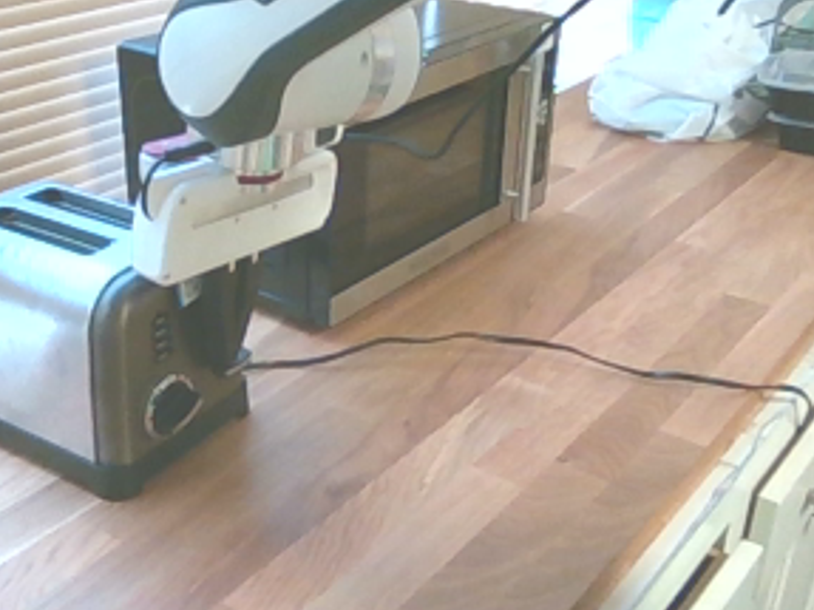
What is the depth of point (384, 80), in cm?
72.9
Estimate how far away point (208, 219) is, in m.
0.827
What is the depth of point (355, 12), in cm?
60.2
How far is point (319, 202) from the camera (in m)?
0.929
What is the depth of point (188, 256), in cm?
82.0
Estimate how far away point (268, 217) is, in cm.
88.0
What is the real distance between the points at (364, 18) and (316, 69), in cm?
8.7
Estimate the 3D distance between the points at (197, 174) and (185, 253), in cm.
5.7
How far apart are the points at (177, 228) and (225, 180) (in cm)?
5.4
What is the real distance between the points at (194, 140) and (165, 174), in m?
0.047
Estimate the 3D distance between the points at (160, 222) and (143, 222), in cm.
1.6
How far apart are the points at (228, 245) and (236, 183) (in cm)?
4.8
